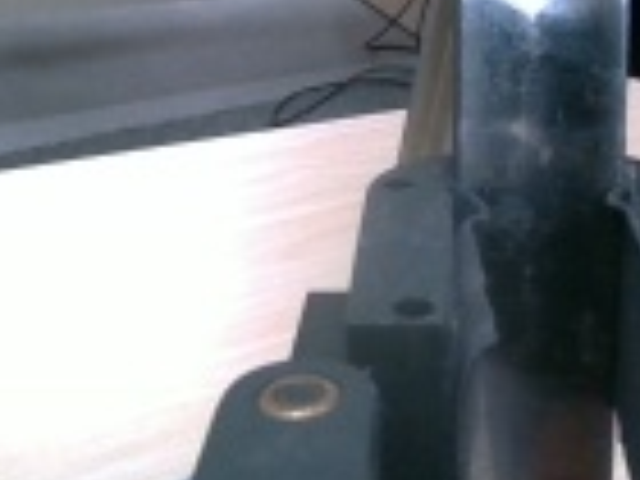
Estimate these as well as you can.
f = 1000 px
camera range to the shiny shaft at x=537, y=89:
4 inches.
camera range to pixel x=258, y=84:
83 inches.
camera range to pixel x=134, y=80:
81 inches.
